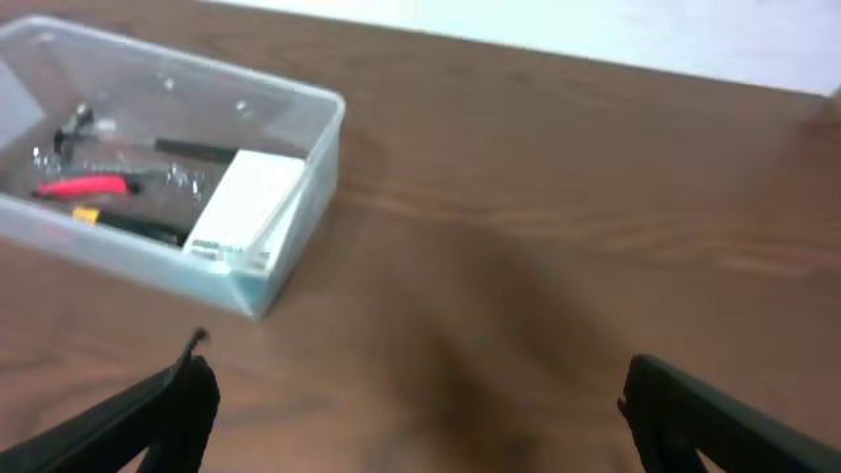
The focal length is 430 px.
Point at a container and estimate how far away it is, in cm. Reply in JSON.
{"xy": [176, 93], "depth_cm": 40.0}
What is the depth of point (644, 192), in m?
0.455
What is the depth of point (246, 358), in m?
0.316
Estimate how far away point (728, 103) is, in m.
0.573
